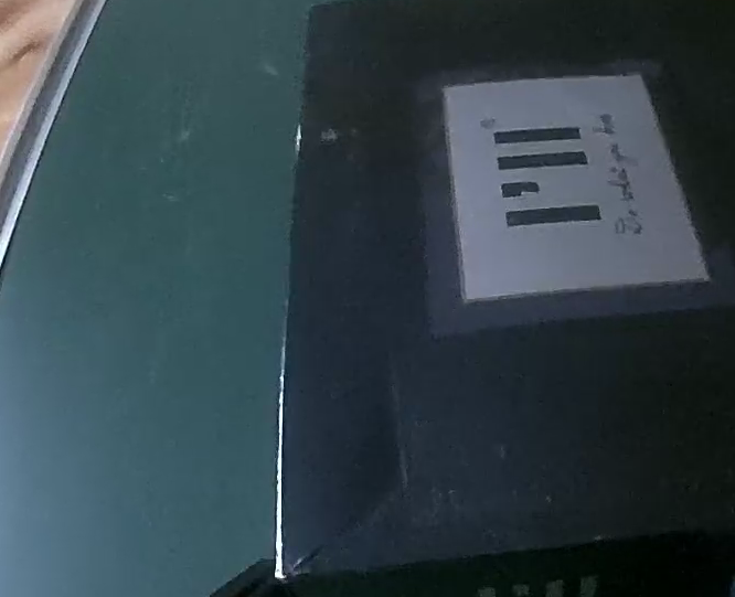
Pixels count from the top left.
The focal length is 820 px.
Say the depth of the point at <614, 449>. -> About 12.6 centimetres.
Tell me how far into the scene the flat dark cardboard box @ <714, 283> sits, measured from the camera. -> It's roughly 14.4 centimetres from the lens.
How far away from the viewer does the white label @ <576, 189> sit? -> The depth is 16.3 centimetres.
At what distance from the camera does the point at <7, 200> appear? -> Roughly 28.5 centimetres.
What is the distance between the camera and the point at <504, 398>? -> 13.6 centimetres from the camera.
